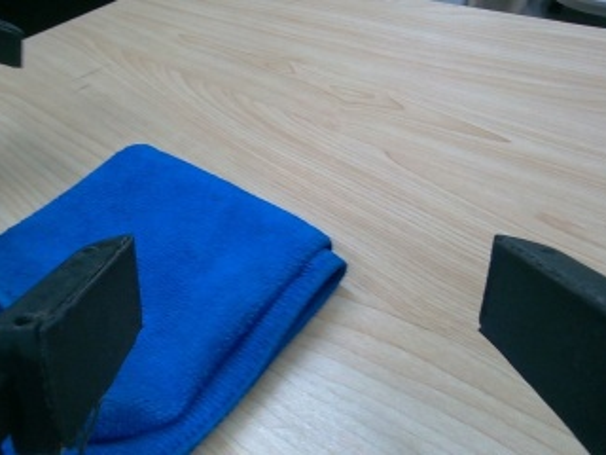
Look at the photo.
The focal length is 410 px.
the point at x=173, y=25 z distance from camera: 16.9 in
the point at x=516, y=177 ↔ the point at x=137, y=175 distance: 8.3 in
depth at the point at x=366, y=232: 8.6 in
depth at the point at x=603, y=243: 8.1 in
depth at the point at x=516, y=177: 9.4 in
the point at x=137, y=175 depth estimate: 8.6 in
